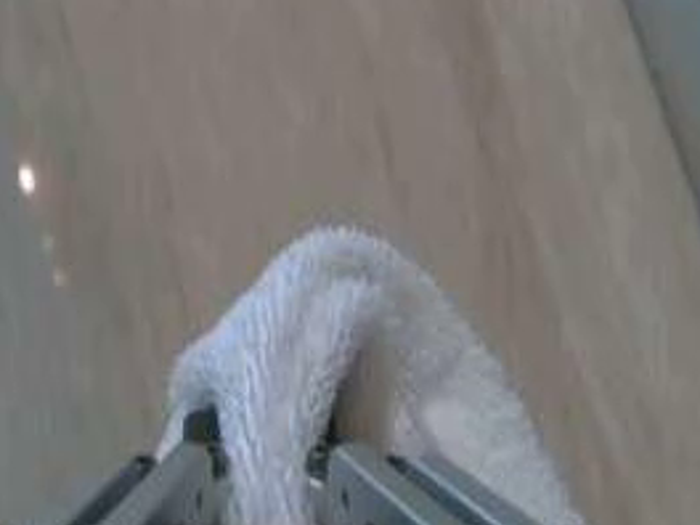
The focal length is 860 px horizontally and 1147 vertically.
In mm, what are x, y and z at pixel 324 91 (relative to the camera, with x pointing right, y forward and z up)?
(-11, 365, 55)

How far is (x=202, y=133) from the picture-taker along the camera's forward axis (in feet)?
1.149

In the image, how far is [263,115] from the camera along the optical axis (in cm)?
35.7

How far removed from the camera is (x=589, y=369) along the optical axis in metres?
0.371

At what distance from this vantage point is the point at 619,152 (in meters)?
0.388

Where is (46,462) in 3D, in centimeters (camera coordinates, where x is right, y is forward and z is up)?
(-11.4, 31.7, -5.6)

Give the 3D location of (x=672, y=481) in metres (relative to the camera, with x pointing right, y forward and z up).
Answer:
(0.123, 0.370, -0.063)

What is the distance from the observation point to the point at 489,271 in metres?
0.368

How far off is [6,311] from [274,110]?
0.407 ft

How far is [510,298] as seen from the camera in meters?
0.368

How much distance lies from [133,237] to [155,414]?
0.173ft

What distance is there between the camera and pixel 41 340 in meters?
0.323

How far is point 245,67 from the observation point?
1.177 ft

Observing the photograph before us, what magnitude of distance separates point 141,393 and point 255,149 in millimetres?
87

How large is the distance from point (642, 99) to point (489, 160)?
0.072 meters

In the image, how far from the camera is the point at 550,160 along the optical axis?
38.2 cm

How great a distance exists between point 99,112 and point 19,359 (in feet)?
0.264

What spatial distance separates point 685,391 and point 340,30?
0.176 metres
